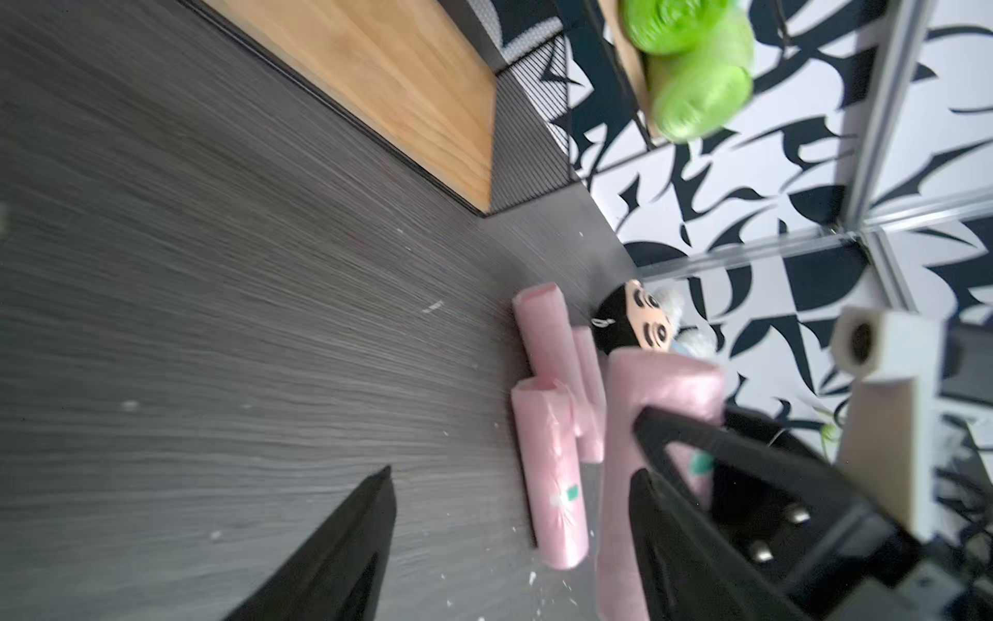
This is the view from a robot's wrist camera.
For a straight-on approach to the outermost green roll seen at (701, 80), what lateral and vertical repositioning does the gripper need first? (in mm)
100 right / 101 up

How far does the pink roll seen at (539, 397) sit to either side of the jaws? (in mm)
29 right

How far ahead of your fingertips is the outermost green roll seen at (701, 80), counting only the way the gripper faces? (in mm) Leave out the unit.
144

